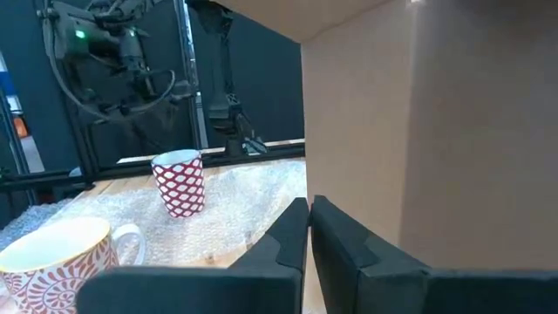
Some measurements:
Question: Is there more horizontal room between the handle and the right edge of the photo than between it and the left edge?
Answer: Yes

Question: If this photo were converted to a disparity image with closer points shown lighter, which would be lighter, the mug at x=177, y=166 or the handle?
Answer: The handle

Question: In the camera image, does the mug fail to be on the gripper's left?
Answer: No

Question: If someone said the camera shows the mug on the gripper's right, would you agree or disagree?
Answer: Disagree

